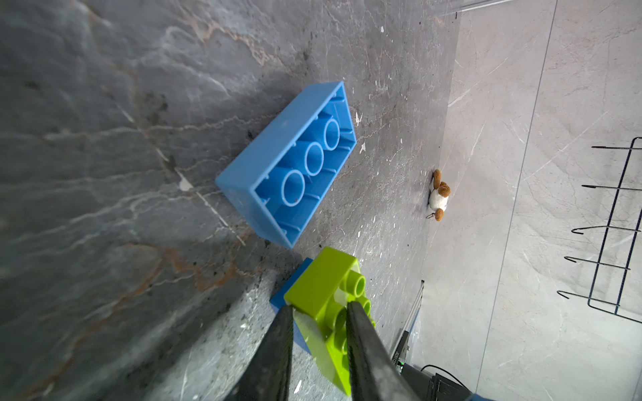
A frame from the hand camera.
Input: how far from the lime-green brick at 323,294 are the gripper tips right now
(Unit: m) Round it.
Output: Distance is 0.01 m.
